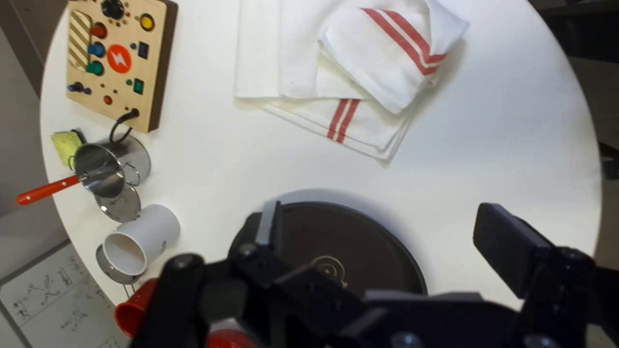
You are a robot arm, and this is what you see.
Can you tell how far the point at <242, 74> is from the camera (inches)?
The depth is 20 in.
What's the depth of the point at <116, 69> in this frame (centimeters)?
It's about 53 cm away.
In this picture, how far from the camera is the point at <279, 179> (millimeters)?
Around 552 mm.
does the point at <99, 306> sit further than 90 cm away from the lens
yes
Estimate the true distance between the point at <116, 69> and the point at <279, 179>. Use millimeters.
That's roughly 290 mm.
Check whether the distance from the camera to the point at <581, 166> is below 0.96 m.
yes
